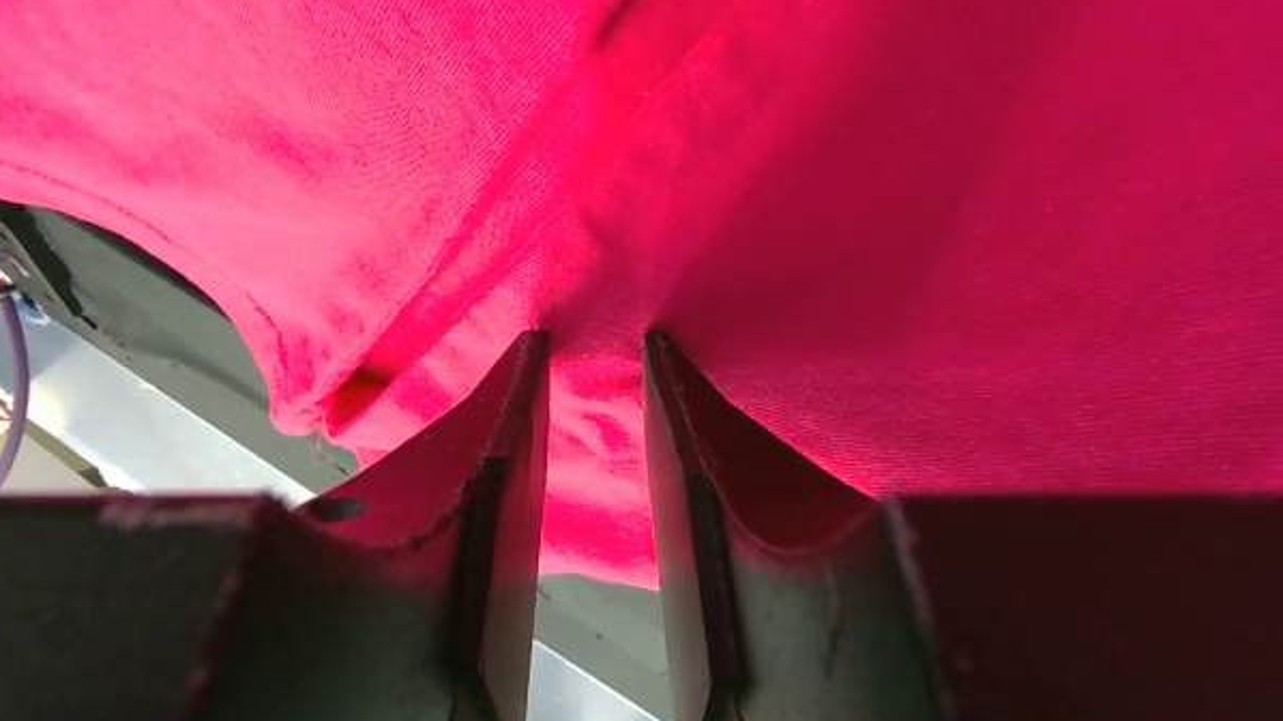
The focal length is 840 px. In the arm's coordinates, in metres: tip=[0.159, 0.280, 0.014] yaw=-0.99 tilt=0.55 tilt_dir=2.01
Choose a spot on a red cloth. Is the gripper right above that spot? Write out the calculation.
Red cloth: at (837, 48)
Where the gripper would land: (595, 348)
Error right in the image ≈ 0.030 m
Error up in the image ≈ 0.070 m
Image right, in the arm's axes = (cos(yaw), sin(yaw)) = (cos(-0.99), sin(-0.99)) = (0.549, -0.836)
Image up, in the arm's axes = (-sin(yaw), cos(yaw)) = (0.836, 0.549)
Move = error right × image right + error up × image up = 0.030 × (0.549, -0.836) + 0.070 × (0.836, 0.549) = (0.075, 0.013) m
Goal = tip + move = (0.159, 0.280) + (0.075, 0.013) = (0.234, 0.293) m
Length of the move = √(0.075² + 0.013²) = 0.076 m
Lined up (within 0.02 m)? 0.076 ≥ 0.02, so no
